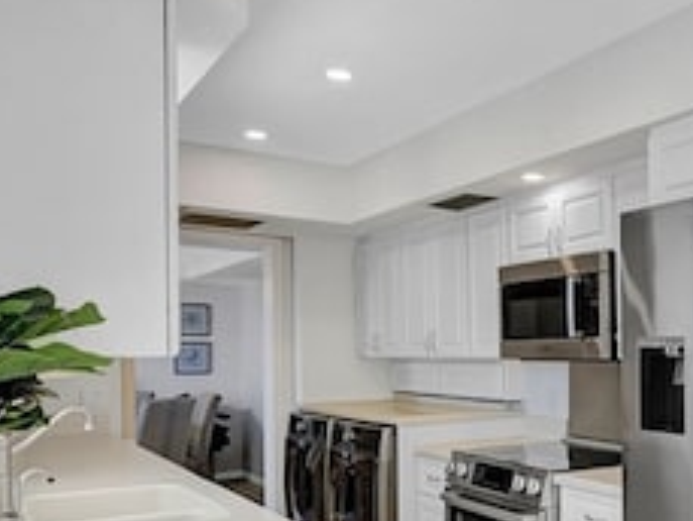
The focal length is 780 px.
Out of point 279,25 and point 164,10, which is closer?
point 164,10

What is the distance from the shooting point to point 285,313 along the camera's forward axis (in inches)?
203

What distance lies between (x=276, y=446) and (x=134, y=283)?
3636 millimetres

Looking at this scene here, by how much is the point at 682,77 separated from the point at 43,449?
3.07 meters

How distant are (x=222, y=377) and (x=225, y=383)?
0.08 metres

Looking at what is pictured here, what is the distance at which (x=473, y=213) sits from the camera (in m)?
4.08

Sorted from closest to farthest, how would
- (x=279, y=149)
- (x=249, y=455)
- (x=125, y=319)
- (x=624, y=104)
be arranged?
(x=125, y=319)
(x=624, y=104)
(x=279, y=149)
(x=249, y=455)

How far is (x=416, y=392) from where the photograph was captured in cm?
505

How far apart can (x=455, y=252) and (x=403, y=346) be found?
2.32ft

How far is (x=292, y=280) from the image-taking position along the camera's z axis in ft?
17.0

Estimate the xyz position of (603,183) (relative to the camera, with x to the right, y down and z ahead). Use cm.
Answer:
(105, -33, 314)

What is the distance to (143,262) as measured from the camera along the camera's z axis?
169 centimetres

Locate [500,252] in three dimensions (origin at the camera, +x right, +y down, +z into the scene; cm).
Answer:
(76, -4, 383)

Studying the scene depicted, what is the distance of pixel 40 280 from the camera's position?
1624 mm

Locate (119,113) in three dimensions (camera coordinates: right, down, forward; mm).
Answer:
(-385, -259, 1707)

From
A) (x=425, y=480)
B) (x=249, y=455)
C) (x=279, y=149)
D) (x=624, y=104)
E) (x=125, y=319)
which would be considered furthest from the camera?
(x=249, y=455)

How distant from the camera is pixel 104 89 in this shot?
171 cm

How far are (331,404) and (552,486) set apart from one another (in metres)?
2.38

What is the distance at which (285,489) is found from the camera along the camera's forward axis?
16.2 ft

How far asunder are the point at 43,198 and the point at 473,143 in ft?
7.08

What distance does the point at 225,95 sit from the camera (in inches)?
145

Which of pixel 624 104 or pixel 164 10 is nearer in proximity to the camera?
pixel 164 10
